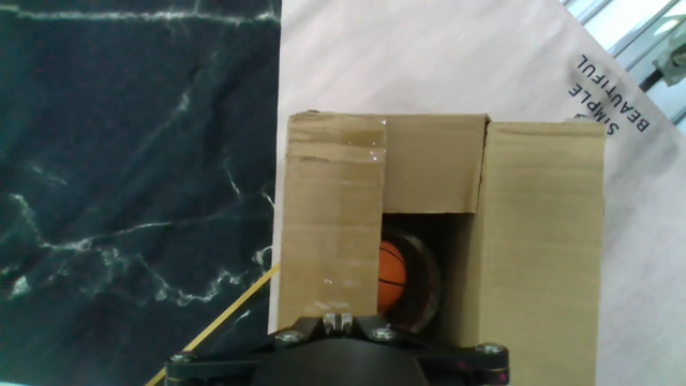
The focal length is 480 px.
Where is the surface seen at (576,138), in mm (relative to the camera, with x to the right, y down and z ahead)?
(120, -26, 254)

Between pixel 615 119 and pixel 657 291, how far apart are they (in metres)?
0.151

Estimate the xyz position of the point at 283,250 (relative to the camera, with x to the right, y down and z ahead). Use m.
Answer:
(-0.033, 0.033, 0.255)

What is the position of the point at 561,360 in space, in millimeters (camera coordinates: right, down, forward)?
(109, 87, 247)

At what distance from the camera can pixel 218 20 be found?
402 mm

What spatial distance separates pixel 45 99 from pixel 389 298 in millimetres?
314

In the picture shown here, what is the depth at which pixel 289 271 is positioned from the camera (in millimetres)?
254

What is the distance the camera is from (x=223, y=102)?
0.399 meters

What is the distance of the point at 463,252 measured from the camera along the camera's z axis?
11.87 inches

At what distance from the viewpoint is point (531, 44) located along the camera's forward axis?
1.369 feet

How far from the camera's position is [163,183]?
1.292ft

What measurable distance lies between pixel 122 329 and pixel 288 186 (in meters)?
0.228

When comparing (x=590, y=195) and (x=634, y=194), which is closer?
(x=590, y=195)

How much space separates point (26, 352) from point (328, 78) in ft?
1.066

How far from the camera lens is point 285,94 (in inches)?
15.87

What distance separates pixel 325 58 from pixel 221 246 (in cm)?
17.8

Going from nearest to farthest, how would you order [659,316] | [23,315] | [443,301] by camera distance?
[443,301], [23,315], [659,316]

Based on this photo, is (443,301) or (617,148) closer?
(443,301)

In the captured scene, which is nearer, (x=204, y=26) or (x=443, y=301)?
(x=443, y=301)

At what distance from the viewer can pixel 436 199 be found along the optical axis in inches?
10.67

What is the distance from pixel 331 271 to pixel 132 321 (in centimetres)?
22.2

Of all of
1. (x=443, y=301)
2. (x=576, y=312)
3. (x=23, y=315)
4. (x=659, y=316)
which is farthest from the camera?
(x=659, y=316)

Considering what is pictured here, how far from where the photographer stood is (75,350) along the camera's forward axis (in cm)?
38.5
